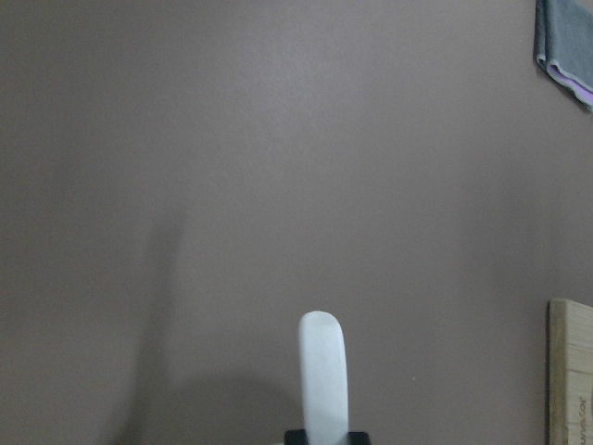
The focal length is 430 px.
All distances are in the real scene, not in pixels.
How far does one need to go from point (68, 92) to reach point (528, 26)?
0.473 meters

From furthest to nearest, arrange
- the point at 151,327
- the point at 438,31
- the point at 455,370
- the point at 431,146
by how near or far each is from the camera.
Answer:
1. the point at 438,31
2. the point at 431,146
3. the point at 455,370
4. the point at 151,327

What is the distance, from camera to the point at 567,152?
0.471 meters

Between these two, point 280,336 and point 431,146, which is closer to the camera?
point 280,336

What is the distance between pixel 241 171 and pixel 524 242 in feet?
0.948

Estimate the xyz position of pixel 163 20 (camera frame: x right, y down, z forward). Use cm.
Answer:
(-8.1, -12.4, 26.0)

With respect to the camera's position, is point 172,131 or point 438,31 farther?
point 438,31

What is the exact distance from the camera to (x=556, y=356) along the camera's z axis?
1.283 ft

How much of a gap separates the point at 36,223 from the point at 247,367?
0.136m

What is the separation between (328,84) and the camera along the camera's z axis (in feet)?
1.038

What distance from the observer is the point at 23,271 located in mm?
204

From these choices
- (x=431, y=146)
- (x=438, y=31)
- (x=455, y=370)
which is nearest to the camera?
(x=455, y=370)

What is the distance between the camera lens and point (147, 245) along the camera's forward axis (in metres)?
0.234

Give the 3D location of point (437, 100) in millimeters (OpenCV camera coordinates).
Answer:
(123, -108, 376)

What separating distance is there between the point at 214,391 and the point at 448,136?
11.05 inches

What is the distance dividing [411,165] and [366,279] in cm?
10.5

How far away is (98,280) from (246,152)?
115mm

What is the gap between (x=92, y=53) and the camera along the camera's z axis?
236mm

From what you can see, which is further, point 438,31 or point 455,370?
point 438,31

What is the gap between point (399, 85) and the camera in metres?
0.354

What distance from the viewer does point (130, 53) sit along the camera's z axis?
0.247 m

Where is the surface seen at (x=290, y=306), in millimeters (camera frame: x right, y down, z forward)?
(-4, 51, 271)

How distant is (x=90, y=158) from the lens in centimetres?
22.7
